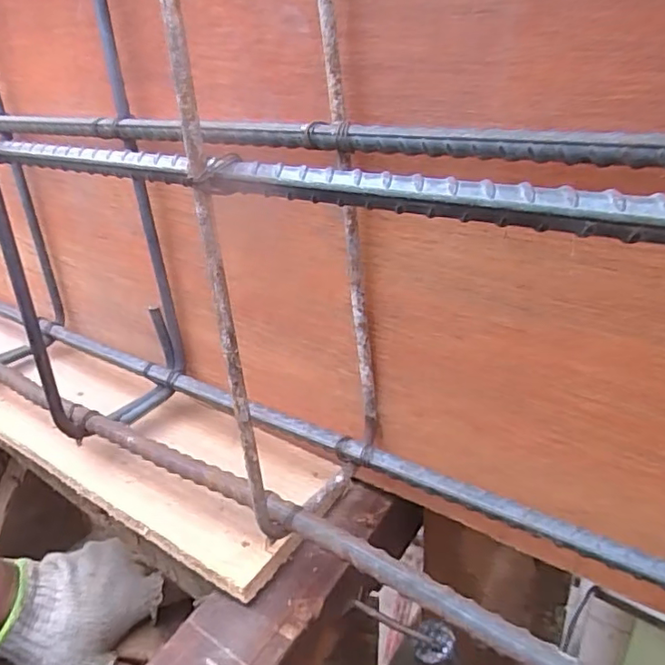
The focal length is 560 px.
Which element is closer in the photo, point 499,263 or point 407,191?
point 407,191

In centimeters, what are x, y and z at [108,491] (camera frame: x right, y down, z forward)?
(-13.6, 9.3, 34.1)

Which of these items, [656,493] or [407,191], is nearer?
[407,191]

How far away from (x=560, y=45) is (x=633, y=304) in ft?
0.34

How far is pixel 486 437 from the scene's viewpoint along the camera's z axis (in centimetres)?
29.5

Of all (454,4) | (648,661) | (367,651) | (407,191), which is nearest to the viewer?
(407,191)

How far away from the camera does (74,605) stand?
44.5cm

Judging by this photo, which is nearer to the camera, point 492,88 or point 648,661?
point 492,88

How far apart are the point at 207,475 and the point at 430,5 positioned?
24.9 centimetres

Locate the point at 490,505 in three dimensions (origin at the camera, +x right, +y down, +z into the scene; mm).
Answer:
(73, 80, 283)

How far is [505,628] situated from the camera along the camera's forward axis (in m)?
0.23

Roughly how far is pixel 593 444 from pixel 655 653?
5.080 feet

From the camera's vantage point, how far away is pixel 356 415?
0.34m

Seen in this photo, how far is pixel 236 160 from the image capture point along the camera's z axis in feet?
0.63

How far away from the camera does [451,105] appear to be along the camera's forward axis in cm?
23.0

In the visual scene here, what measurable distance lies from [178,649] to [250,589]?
0.135 ft

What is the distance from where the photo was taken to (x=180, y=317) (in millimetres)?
388

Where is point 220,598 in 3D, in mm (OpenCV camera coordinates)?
(-58, 133, 299)

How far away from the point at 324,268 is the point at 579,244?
12.8 cm

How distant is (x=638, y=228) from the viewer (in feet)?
0.44

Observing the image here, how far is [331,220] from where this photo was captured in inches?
11.34

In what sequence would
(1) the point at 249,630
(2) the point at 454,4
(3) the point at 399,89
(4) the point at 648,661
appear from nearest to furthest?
(2) the point at 454,4
(3) the point at 399,89
(1) the point at 249,630
(4) the point at 648,661

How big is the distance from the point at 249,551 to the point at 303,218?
0.18 metres
